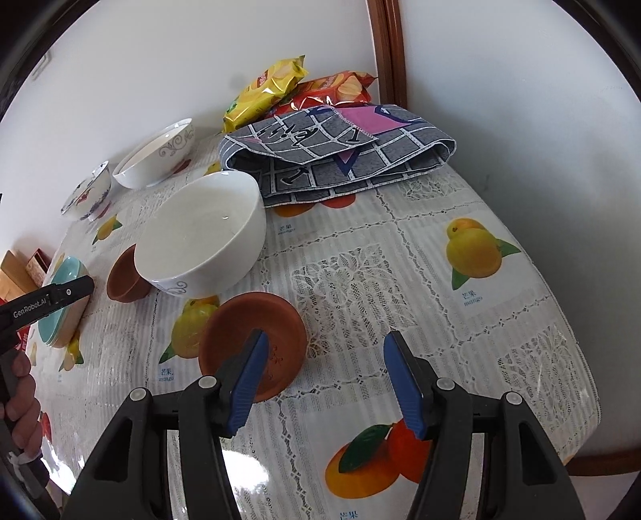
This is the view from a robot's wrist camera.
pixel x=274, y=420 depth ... 13.6 centimeters
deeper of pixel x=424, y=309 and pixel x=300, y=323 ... Pixel x=424, y=309
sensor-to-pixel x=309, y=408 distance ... 13.8 centimeters
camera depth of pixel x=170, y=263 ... 18.5 centimeters
